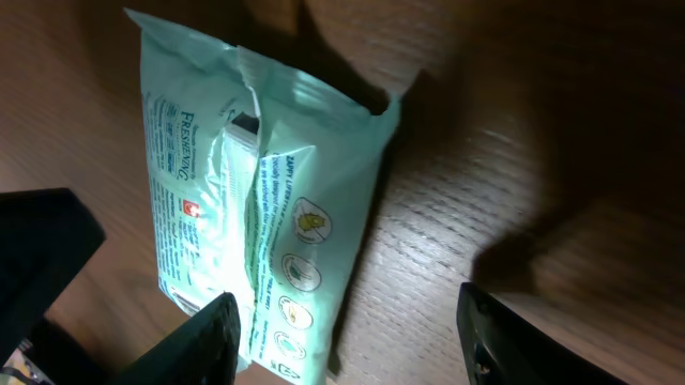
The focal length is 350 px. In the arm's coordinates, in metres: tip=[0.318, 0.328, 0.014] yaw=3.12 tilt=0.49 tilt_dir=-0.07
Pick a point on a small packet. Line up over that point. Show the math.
Small packet: at (264, 144)
Going straight down, the gripper lands at: (347, 305)
Offset right in the picture ≈ -0.016 m
Offset up in the picture ≈ 0.048 m
Picture right, in the arm's axes = (cos(yaw), sin(yaw)) = (cos(3.12), sin(3.12)) = (-1.000, 0.022)
Picture up, in the arm's axes = (-sin(yaw), cos(yaw)) = (-0.022, -1.000)
Move = offset right × picture right + offset up × picture up = -0.016 × (-1.000, 0.022) + 0.048 × (-0.022, -1.000) = (0.015, -0.048) m
New position = tip + move = (0.318, 0.328) + (0.015, -0.048) = (0.333, 0.280) m
Distance to move = √(0.015² + (-0.048)²) = 0.050 m
Lined up before the move (within 0.02 m)? 0.050 ≥ 0.02, so no
